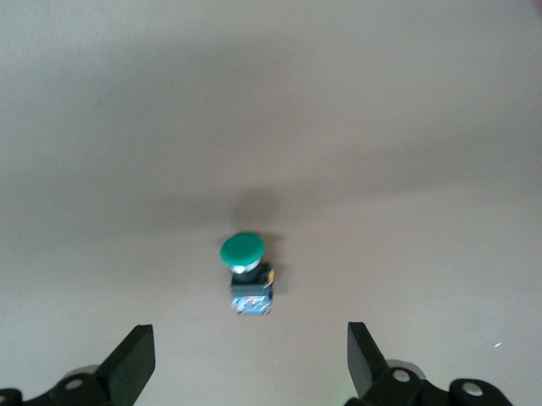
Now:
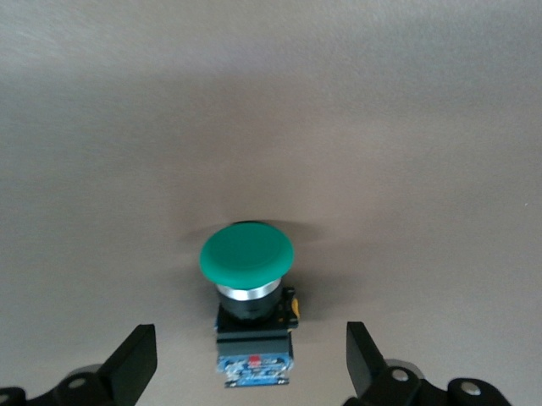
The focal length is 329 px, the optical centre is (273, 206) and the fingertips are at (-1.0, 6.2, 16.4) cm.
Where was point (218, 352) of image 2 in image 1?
[232, 296]
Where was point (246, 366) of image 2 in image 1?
[246, 304]
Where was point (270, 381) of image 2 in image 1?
[260, 312]
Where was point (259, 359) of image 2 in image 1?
[253, 300]
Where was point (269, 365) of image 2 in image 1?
[258, 303]
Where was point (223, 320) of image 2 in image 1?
[234, 281]
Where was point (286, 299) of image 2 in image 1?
[265, 271]
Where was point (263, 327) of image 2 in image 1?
[254, 284]
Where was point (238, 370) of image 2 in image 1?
[243, 306]
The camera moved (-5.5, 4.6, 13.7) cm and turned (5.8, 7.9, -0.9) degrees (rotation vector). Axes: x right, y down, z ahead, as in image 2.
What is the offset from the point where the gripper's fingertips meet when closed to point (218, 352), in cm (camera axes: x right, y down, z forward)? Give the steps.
In image 1: (232, 296)
Lens distortion: small
Corrected for the turn = (232, 296) rotated by (-5.8, -7.9, 0.9) degrees = (181, 335)
Shift in x = 181 - 218 = -37 px
Pixels from centre = 181 - 273 = -92 px
Depth = (focal length * move right - pixels from centre * move ahead) / shift = (329 * (-5.5) - (-92) * 13.7) / (-37) = (-1809.5 - (-1260.4)) / (-37) = -549.1 / (-37) = 14.8 cm
Right of the camera = (x - centre x) * depth / focal length = (218 - 273) * 14.8 / 329 = -2.5 cm
Down from the camera = (y - centre y) * depth / focal length = (352 - 206) * 14.8 / 329 = 6.6 cm
From the fingertips = (right, down, depth) - fingertips = (-2.5, 6.6, 14.8) - (-1.0, 6.2, 16.4) = (-1.5, 0.4, -1.6) cm
Between the fingers? yes
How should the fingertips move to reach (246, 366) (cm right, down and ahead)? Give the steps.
In image 1: (246, 304)
Lens distortion: small
Corrected for the turn = (246, 304) rotated by (-5.8, -7.9, 0.9) degrees = (196, 343)
Shift in x = 196 - 246 = -50 px
Pixels from centre = 196 - 273 = -77 px
Depth = (focal length * move right - pixels from centre * move ahead) / shift = (329 * (-5.5) - (-77) * 13.7) / (-50) = (-1809.5 - (-1054.9)) / (-50) = -754.6 / (-50) = 15.1 cm
Right of the camera = (x - centre x) * depth / focal length = (246 - 273) * 15.1 / 329 = -1.2 cm
Down from the camera = (y - centre y) * depth / focal length = (366 - 206) * 15.1 / 329 = 7.3 cm
From the fingertips = (right, down, depth) - fingertips = (-1.2, 7.3, 15.1) - (-1.0, 6.2, 16.4) = (-0.2, 1.1, -1.3) cm
Between the fingers? maybe
